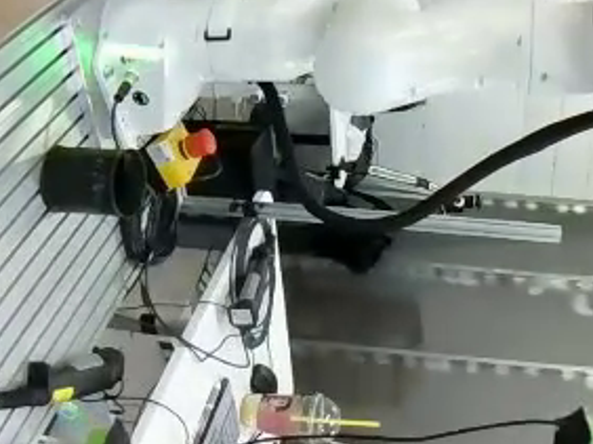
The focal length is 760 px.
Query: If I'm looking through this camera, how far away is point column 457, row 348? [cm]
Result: It's roughly 343.3 cm from the lens.
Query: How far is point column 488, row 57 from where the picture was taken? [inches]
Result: Approximately 31.0 in.
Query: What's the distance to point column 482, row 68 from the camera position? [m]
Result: Close to 0.797 m.
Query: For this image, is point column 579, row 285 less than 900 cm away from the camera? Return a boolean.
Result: true
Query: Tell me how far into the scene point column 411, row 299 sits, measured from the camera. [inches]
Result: Maybe 147.2 in.
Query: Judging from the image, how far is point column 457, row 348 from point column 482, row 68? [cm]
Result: Straight line: 279.2 cm.
